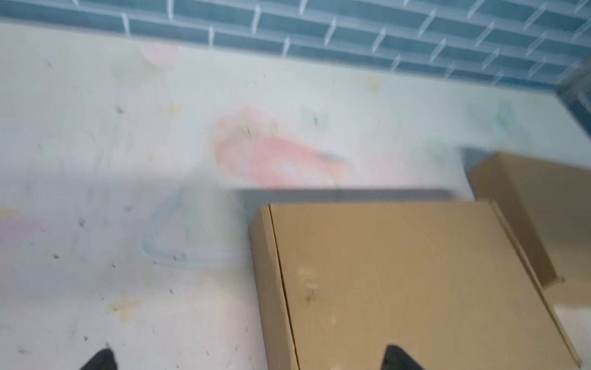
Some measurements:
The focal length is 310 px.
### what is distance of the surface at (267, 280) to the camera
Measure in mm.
272 mm.

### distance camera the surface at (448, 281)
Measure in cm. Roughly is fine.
32 cm.

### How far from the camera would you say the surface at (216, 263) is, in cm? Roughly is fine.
29 cm.

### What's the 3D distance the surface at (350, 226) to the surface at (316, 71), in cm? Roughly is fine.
About 28 cm, straight-line.

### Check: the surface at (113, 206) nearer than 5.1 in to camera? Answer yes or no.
No

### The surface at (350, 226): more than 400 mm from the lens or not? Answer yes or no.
No

